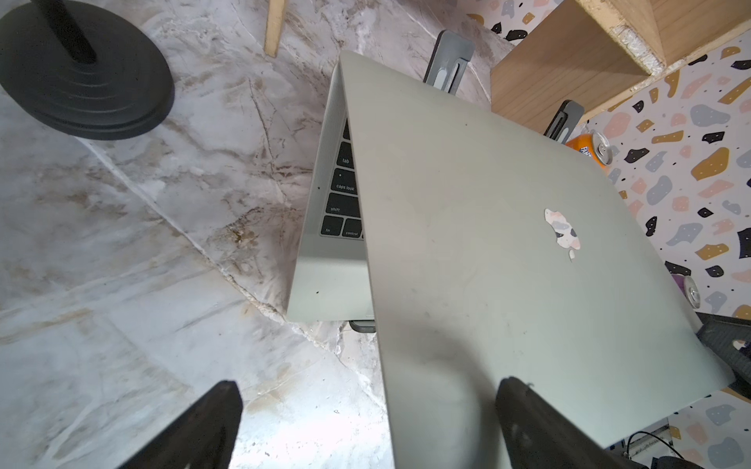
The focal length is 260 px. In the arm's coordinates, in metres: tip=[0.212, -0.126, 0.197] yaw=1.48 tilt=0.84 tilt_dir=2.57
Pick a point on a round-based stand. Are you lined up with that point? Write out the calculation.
Round-based stand: pixel (105, 100)
Going straight down, the gripper lands at: (371, 393)
Error right in the image ≈ -0.157 m
Error up in the image ≈ 0.189 m
Image right, in the arm's axes = (cos(yaw), sin(yaw)) = (cos(1.48), sin(1.48)) = (0.091, 0.996)
Image up, in the arm's axes = (-sin(yaw), cos(yaw)) = (-0.996, 0.091)
Move = error right × image right + error up × image up = -0.157 × (0.091, 0.996) + 0.189 × (-0.996, 0.091) = (-0.203, -0.139) m
Target = tip + move = (0.212, -0.126) + (-0.203, -0.139) = (0.009, -0.265) m
Length of the move = √((-0.203)² + (-0.139)²) = 0.246 m
Lined up (within 0.02 m)? 0.246 ≥ 0.02, so no
